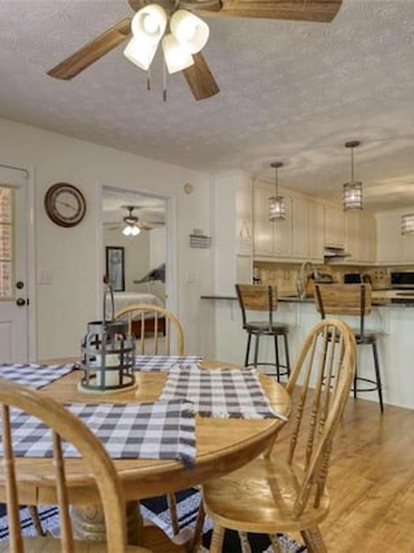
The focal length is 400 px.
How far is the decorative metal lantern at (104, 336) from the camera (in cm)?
130.4
